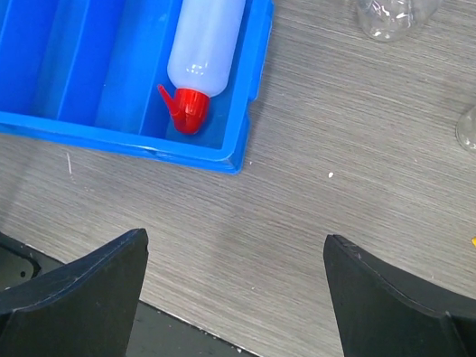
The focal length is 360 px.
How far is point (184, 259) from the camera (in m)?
0.358
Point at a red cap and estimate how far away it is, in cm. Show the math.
Position in the image: (190, 106)
Edges: (178, 130), (184, 89)
Size in the image = sqrt((184 - 178)^2 + (130 - 89)^2) = 41 px
Real size: about 3.8 cm
Depth = focal length * real size / size in the image = 360 * 3.8 / 41 = 33.4 cm
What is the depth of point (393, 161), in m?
0.342
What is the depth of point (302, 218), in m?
0.348
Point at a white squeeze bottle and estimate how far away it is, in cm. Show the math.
Position in the image: (212, 7)
Edges: (172, 48), (231, 64)
Size in the image = sqrt((231 - 172)^2 + (64 - 48)^2) = 61 px
Real size: about 5.6 cm
Depth = focal length * real size / size in the image = 360 * 5.6 / 61 = 33.0 cm
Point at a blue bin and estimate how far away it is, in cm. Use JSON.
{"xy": [60, 63], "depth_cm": 39.6}
